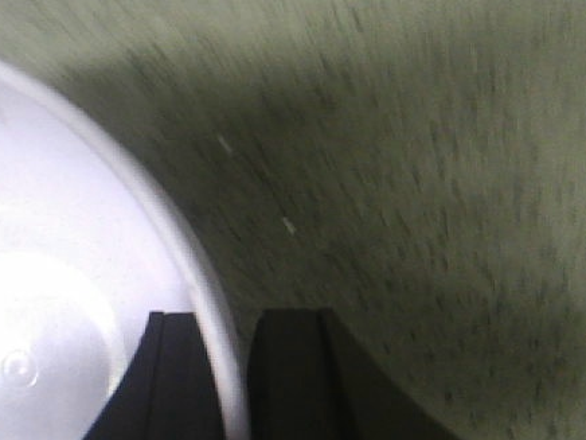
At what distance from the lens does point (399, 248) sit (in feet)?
0.737

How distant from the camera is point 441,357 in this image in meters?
0.217

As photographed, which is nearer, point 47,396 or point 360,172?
point 47,396

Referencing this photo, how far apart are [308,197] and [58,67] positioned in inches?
3.80

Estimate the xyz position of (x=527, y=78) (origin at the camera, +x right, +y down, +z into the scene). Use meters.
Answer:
(0.082, -0.050, 0.239)

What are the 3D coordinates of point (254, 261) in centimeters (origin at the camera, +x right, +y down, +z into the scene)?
(-1.2, 1.4, 21.8)

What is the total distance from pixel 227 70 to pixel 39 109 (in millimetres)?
115

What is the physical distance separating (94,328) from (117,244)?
0.079ft

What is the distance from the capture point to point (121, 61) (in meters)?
0.221

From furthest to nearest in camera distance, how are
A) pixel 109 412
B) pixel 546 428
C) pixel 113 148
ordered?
pixel 546 428, pixel 113 148, pixel 109 412

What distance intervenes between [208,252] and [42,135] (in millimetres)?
98

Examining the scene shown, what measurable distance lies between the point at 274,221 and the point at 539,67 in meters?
0.107

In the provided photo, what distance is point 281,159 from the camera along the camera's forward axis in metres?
0.235

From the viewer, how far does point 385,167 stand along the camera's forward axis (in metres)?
0.234

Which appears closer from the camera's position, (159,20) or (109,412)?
(109,412)

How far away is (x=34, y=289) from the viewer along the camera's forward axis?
153 millimetres

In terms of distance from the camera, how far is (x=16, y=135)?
5.02 inches

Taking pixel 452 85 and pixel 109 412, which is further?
pixel 452 85

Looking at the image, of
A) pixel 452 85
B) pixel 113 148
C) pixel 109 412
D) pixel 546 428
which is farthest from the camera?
pixel 452 85

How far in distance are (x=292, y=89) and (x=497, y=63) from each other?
7.3 centimetres

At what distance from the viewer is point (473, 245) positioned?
0.228 meters

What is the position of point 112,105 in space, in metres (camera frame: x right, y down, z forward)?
(-0.061, -0.039, 0.219)

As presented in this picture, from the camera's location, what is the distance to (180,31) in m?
0.224
